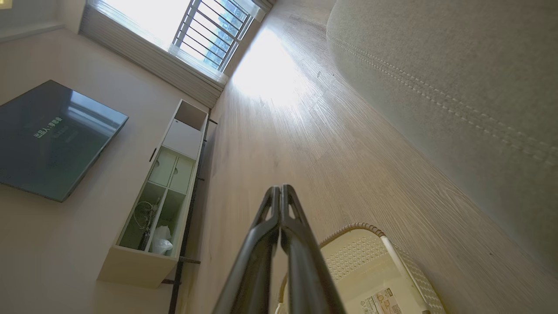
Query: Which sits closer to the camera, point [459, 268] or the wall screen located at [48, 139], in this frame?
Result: point [459, 268]
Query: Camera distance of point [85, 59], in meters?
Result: about 2.514 meters
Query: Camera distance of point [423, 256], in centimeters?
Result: about 42.4 centimeters
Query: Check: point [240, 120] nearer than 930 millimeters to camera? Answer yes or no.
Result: no
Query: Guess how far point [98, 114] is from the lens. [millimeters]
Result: about 1912 millimeters
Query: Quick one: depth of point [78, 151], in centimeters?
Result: about 156.3 centimeters
